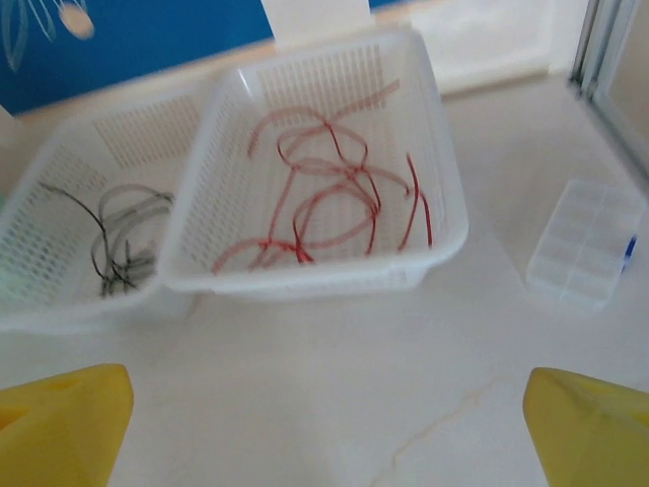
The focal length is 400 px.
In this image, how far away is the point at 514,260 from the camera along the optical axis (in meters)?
0.378

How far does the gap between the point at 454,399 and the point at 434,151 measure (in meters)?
0.215

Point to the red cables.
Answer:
(325, 198)

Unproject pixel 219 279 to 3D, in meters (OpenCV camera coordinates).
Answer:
(-0.082, 0.029, 0.319)

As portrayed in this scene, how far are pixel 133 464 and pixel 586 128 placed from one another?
589 millimetres

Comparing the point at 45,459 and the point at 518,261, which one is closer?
the point at 45,459

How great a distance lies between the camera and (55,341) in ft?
1.549

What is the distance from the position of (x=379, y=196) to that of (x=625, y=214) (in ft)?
0.774

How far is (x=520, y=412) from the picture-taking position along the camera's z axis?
11.96 inches

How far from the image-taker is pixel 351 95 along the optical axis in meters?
0.543

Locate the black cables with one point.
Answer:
(120, 238)

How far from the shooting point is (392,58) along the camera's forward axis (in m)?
0.500

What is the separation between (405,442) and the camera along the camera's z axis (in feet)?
1.026

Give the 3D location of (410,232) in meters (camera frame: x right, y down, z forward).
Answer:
(0.092, -0.011, 0.418)

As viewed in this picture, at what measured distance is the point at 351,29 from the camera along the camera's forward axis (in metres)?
0.500

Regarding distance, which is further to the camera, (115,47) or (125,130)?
(125,130)

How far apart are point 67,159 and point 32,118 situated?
102 mm

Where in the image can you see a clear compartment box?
(583, 244)

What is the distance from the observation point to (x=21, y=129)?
60.3 centimetres

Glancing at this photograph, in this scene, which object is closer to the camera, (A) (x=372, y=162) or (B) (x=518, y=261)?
(B) (x=518, y=261)
